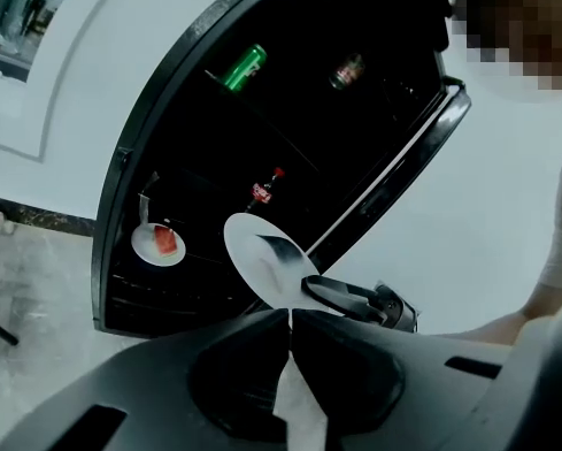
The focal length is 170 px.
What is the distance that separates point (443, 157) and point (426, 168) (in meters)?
0.04

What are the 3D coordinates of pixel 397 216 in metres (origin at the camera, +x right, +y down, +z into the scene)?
(0.226, -0.017, 0.298)

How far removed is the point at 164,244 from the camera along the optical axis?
0.39 m

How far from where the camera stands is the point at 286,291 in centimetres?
16.9

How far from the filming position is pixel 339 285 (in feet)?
0.62

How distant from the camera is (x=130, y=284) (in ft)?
1.23

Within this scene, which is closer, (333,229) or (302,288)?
(302,288)

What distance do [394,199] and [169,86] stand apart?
0.38 metres

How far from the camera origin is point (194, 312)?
1.542 ft

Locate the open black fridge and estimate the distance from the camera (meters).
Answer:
[202, 163], 0.429 meters

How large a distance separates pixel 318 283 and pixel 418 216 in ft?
0.86

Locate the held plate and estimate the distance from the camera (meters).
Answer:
[259,261], 0.169 meters

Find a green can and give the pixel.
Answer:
(247, 66)

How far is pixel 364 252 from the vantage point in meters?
0.32

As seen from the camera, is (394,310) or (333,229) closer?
(394,310)

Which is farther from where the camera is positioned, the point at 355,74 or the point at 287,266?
the point at 355,74

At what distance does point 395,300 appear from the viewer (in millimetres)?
176

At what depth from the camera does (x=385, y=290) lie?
19.5 centimetres

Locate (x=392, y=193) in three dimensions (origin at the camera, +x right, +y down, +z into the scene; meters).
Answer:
(0.213, -0.061, 0.293)

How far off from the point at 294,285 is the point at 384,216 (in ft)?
0.78
